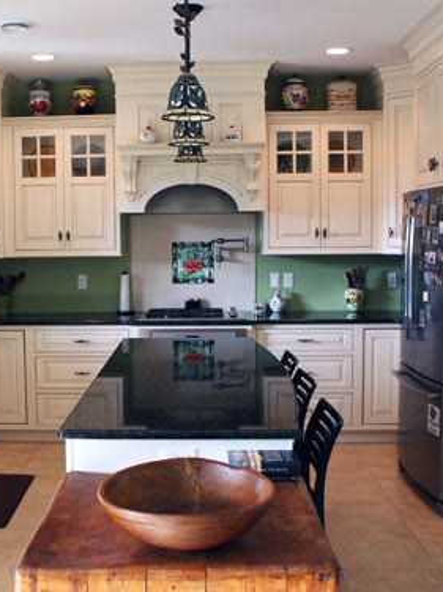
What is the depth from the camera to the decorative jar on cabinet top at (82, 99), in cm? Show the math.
Edge pixels: (84, 84), (84, 114)
Actual span parallel to the image plane: about 21.8 cm
Span in the image = 114 - 84 = 30 px
Focal length: about 780 px
Depth = focal length * actual span / span in the image = 780 * 21.8 / 30 = 566.8 cm
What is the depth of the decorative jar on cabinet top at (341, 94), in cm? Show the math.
Edge pixels: (341, 78), (341, 110)
Actual span parallel to the image plane: about 23.6 cm
Span in the image = 110 - 78 = 32 px
Depth = focal length * actual span / span in the image = 780 * 23.6 / 32 = 575.2 cm
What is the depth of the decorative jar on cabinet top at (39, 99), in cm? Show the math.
Edge pixels: (40, 78), (39, 115)
Actual span parallel to the image plane: about 26.8 cm
Span in the image = sqrt((40 - 39)^2 + (115 - 78)^2) = 37 px
Depth = focal length * actual span / span in the image = 780 * 26.8 / 37 = 565.0 cm
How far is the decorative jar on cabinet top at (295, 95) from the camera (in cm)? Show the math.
Edge pixels: (295, 75), (295, 110)
Actual span parallel to the image plane: about 24.9 cm
Span in the image = 110 - 75 = 35 px
Depth = focal length * actual span / span in the image = 780 * 24.9 / 35 = 554.9 cm
